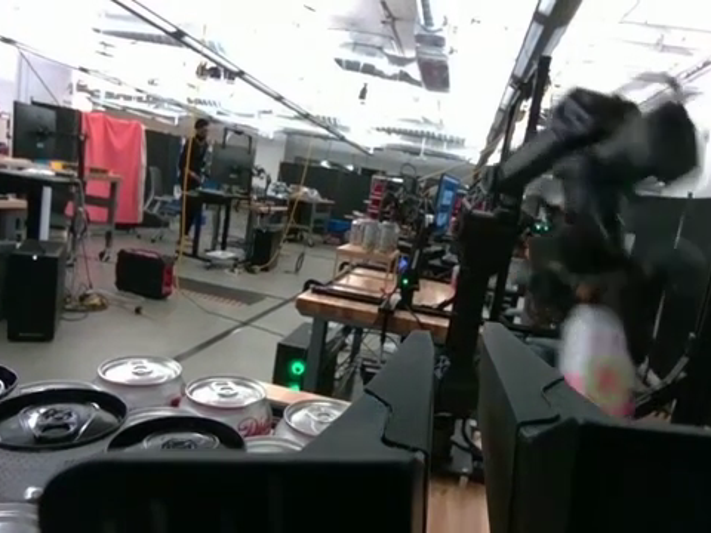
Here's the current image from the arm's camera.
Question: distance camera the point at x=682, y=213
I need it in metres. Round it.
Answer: 3.5 m

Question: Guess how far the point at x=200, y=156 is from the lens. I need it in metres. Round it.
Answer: 5.7 m

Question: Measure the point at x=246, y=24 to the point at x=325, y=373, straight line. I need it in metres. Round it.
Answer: 4.6 m

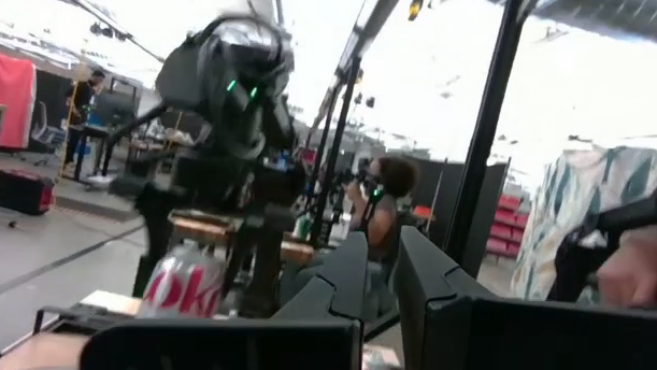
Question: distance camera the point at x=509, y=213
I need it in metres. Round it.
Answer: 5.6 m

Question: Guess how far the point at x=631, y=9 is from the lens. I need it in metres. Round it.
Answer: 2.1 m

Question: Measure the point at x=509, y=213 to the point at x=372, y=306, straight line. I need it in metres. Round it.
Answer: 4.6 m

